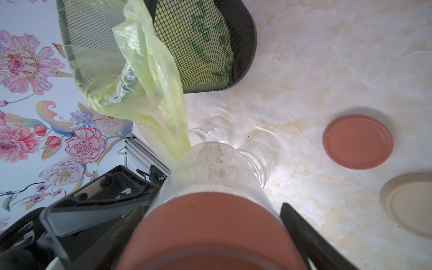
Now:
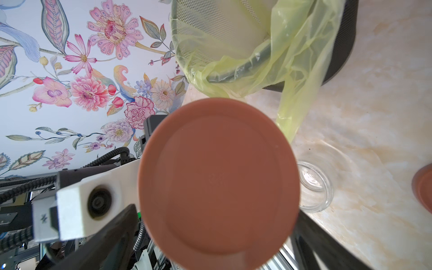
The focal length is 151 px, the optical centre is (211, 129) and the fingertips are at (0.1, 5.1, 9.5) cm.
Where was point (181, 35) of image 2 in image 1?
[79, 60]
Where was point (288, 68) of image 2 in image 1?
[156, 80]
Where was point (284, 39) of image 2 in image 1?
[138, 55]
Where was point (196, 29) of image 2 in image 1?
[98, 51]
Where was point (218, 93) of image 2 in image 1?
[126, 113]
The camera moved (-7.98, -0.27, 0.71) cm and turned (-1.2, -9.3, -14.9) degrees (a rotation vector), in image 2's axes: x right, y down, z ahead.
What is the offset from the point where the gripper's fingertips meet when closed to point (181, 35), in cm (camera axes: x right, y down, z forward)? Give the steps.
In image 1: (79, 60)
Lens distortion: small
Without the rotation = (79, 60) rotated by (1.2, 9.3, 14.9) degrees = (135, 38)
Parallax in x = 135 - 181 = -46 px
Pixels from centre = 135 - 211 = -76 px
Depth = (focal length * move right - pixels from centre * move ahead) / parallax = (151 * (-7.98) - (-76) * 0.71) / (-46) = (-1204.98 - (-53.96)) / (-46) = -1151.02 / (-46) = 25.0 cm
Right of the camera: about -5.0 cm
Down from the camera: about -14.5 cm
Offset = (right, down, depth) - fingertips = (-5.0, -14.5, 25.0) - (0.1, 5.1, 9.5) = (-5.1, -19.6, 15.5) cm
Would the fingertips close on that exact spot? no
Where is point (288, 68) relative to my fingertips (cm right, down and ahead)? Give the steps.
In image 1: (156, 80)
Lens distortion: small
Without the rotation = (156, 80) rotated by (1.2, 9.3, 14.9) degrees = (196, 69)
Parallax in x = 196 - 288 = -92 px
Pixels from centre = 196 - 211 = -15 px
Depth = (focal length * move right - pixels from centre * move ahead) / parallax = (151 * (-7.98) - (-15) * 0.71) / (-92) = (-1204.98 - (-10.65)) / (-92) = -1194.33 / (-92) = 13.0 cm
Right of the camera: about 6.8 cm
Down from the camera: about -4.8 cm
Offset = (right, down, depth) - fingertips = (6.8, -4.8, 13.0) - (0.1, 5.1, 9.5) = (6.7, -9.9, 3.5) cm
Would the fingertips close on that exact spot? no
